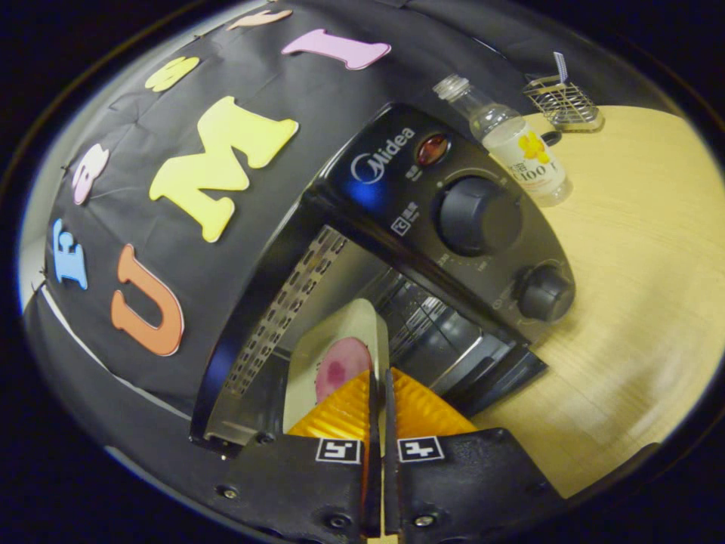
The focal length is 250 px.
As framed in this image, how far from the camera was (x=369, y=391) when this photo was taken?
0.11m

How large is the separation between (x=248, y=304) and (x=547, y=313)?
14.8 cm

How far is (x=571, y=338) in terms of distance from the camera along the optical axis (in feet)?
0.39

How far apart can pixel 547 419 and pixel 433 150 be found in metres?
0.19

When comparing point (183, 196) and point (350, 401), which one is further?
point (183, 196)

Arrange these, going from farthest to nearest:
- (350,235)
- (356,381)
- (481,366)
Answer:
(481,366) > (356,381) > (350,235)

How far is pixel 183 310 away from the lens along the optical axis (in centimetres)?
48.9

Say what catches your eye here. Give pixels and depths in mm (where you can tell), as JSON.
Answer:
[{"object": "bottle", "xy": [514, 143], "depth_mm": 171}, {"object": "pale plate", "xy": [302, 375]}]

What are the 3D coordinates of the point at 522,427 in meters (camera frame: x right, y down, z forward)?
(0.108, 0.121, 0.106)

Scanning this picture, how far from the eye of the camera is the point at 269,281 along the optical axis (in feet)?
0.32

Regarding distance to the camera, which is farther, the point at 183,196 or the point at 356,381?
the point at 183,196

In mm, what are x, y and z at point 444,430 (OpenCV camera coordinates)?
(31, 69, 71)

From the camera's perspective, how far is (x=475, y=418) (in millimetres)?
142

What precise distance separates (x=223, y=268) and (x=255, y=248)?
0.10 metres

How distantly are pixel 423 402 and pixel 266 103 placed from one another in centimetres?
65.3

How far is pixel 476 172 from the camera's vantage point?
0.08 meters

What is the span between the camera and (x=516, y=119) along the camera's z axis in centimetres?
15.8

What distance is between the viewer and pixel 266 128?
428mm
